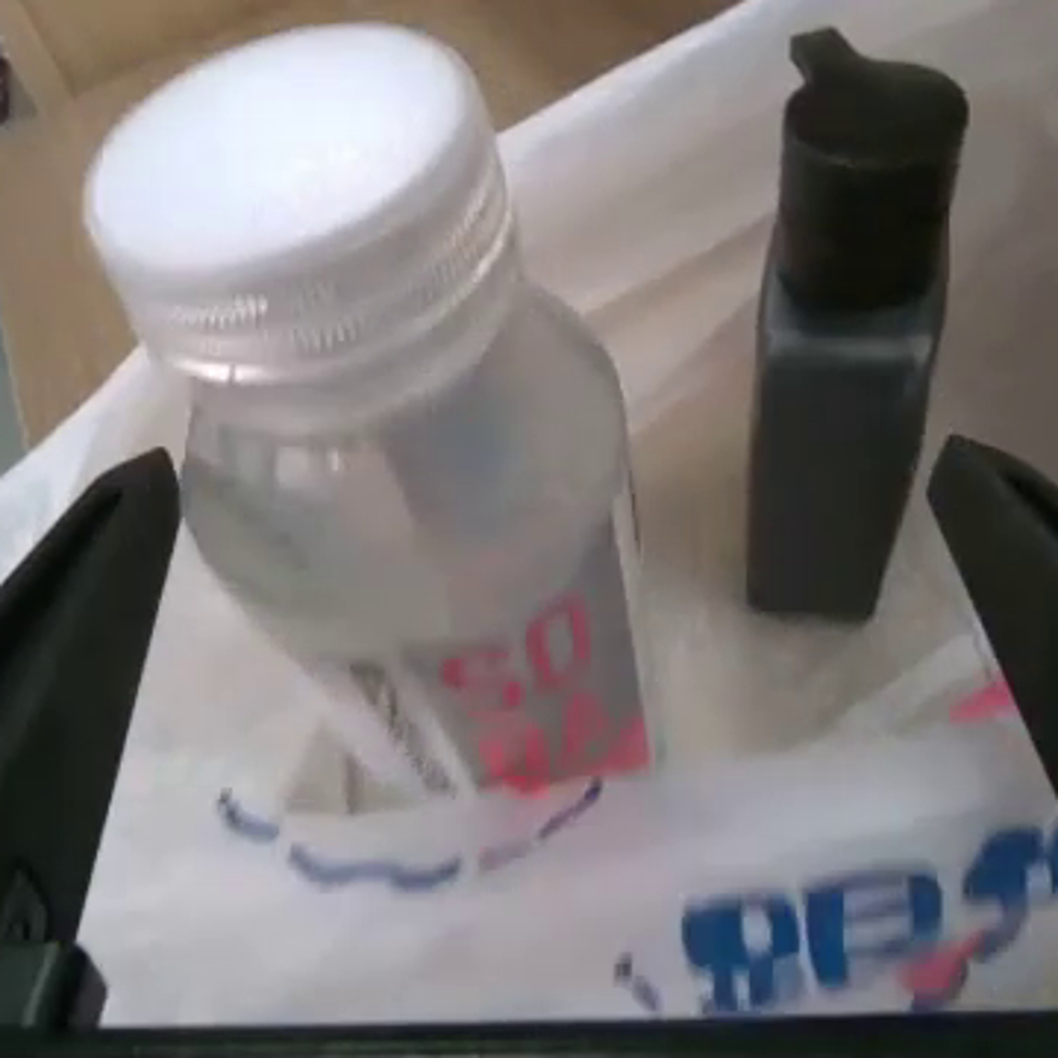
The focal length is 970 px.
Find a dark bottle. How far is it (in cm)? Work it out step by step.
Location: (850, 324)
Edge pixels: (760, 317), (938, 339)
Span in pixels = √((938 - 760)² + (339 - 317)²) = 179 px
Actual span ≈ 3.4 cm
Distance = focal length × actual span / span in pixels = 970 × 3.4 / 179 = 18.4 cm
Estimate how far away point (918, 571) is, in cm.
26.0
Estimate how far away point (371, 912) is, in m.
0.12
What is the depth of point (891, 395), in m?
0.19
